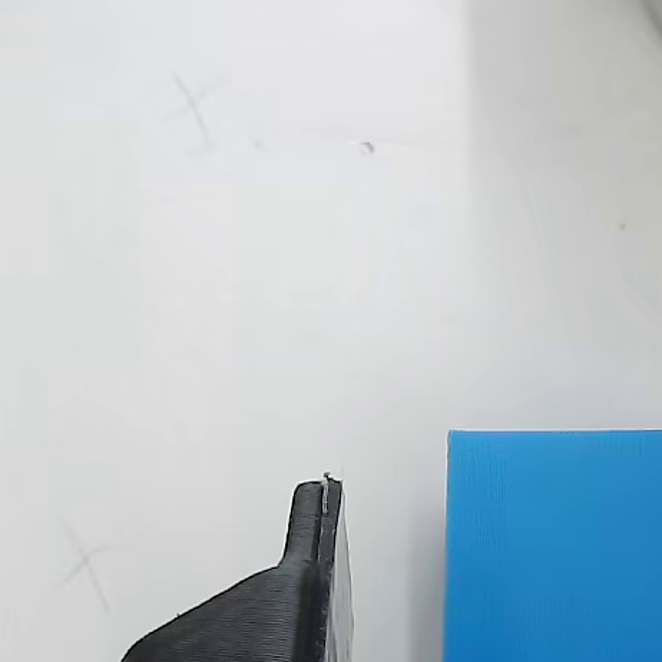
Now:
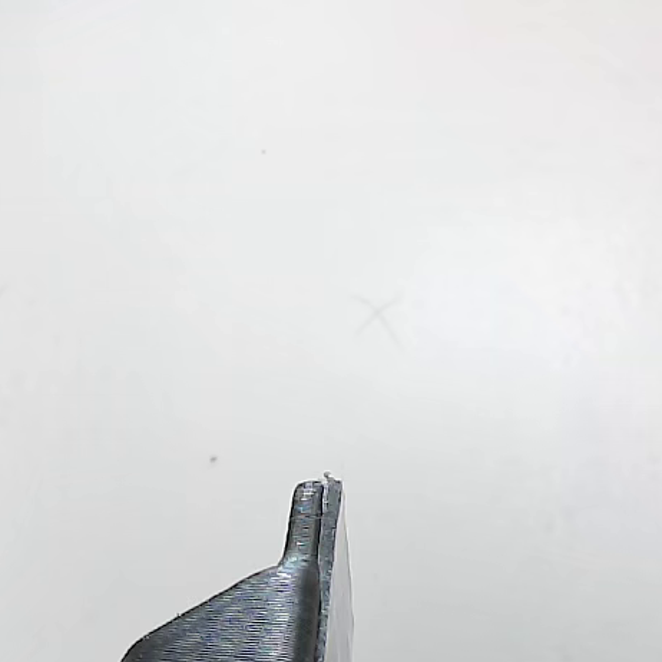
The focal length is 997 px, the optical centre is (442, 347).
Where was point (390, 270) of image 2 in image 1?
out of view
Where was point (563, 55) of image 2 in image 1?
out of view
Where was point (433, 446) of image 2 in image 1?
out of view
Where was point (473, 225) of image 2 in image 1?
out of view
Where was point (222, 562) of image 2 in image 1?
out of view
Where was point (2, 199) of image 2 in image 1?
out of view
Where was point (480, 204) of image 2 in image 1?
out of view
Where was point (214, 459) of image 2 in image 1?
out of view
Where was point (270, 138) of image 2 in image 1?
out of view
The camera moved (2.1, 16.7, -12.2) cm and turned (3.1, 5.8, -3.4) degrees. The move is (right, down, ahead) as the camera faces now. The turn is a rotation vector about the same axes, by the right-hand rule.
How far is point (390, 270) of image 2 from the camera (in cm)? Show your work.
Match in image 1: out of view, so can't triangulate
Depth ≈ 24.4 cm
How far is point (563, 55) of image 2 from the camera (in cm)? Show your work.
Match in image 1: out of view, so can't triangulate
Depth ≈ 27.3 cm
